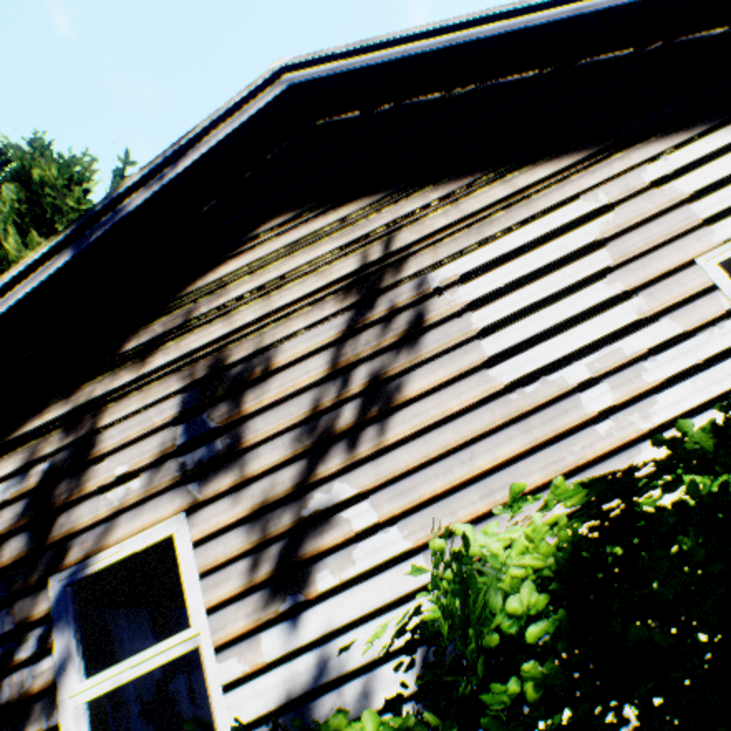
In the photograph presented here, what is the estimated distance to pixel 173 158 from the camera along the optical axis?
465 centimetres

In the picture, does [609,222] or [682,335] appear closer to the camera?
[682,335]

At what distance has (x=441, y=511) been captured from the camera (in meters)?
3.32

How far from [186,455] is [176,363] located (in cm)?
80

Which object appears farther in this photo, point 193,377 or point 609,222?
point 193,377

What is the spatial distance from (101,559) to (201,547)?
74 centimetres

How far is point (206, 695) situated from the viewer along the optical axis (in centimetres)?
789

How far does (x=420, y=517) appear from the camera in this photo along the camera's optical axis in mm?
3347

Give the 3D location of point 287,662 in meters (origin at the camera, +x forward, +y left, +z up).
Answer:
(3.24, 0.45, -1.77)

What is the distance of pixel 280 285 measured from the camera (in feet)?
14.7

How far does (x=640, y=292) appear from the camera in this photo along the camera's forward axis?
3.50 metres

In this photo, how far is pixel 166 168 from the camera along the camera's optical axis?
468cm

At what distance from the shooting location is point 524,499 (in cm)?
143

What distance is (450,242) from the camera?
416 cm

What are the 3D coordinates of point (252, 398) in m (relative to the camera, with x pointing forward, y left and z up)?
(4.10, 0.82, -0.25)

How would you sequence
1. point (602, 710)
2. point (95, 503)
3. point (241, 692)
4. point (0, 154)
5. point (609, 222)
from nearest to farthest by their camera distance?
point (602, 710) < point (241, 692) < point (609, 222) < point (95, 503) < point (0, 154)

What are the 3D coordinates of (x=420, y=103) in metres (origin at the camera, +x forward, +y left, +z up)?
(4.91, -0.52, 2.43)

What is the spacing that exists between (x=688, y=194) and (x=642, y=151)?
0.55 metres

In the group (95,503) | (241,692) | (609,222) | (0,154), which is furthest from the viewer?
(0,154)

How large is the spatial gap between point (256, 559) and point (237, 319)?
190cm

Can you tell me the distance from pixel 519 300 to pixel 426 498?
156 centimetres

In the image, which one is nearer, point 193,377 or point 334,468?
point 334,468

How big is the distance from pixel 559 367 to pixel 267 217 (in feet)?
9.49
